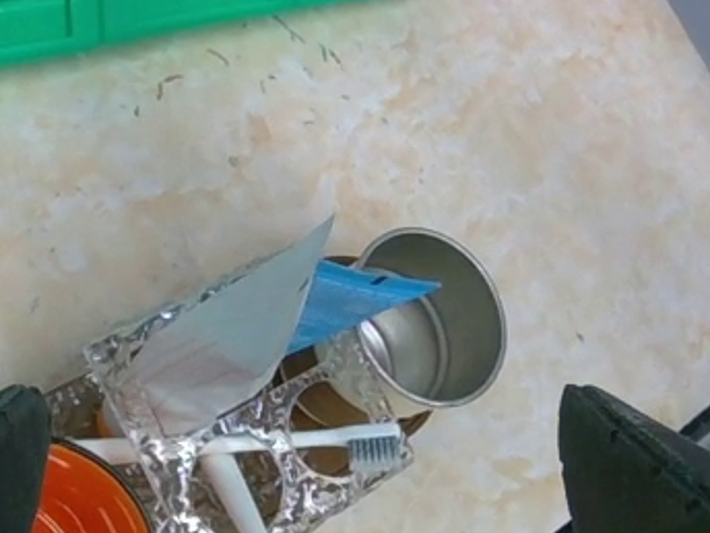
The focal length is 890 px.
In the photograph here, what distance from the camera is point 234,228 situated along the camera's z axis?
0.470m

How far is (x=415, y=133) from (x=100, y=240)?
0.722 feet

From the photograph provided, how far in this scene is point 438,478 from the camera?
481 millimetres

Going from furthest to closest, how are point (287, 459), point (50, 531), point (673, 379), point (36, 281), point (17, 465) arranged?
point (673, 379) > point (36, 281) > point (287, 459) > point (50, 531) > point (17, 465)

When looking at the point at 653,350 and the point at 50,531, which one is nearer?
the point at 50,531

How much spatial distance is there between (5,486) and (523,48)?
1.887 ft

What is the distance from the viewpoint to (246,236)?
1.550 ft

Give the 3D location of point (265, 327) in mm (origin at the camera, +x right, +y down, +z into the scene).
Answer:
(-26, 18, 258)

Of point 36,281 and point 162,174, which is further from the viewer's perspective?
point 162,174

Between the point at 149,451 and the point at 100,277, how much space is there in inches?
5.74

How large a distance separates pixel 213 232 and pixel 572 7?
0.373 meters

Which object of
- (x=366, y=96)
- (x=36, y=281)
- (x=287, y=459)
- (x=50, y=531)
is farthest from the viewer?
(x=366, y=96)

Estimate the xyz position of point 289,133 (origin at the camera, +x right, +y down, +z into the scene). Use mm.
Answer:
(-38, -76, 510)

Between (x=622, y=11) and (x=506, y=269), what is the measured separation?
281 millimetres

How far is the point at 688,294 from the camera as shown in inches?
25.21

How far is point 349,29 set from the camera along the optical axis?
22.15 inches

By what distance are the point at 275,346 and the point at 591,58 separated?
49.9 cm

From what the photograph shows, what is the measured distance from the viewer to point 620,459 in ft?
0.400

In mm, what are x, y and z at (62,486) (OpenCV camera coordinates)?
(-97, 73, 287)

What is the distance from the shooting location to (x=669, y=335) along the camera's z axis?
0.615 m

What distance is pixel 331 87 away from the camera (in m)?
0.538

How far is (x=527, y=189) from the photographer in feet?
1.948

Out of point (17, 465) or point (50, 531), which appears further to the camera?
point (50, 531)
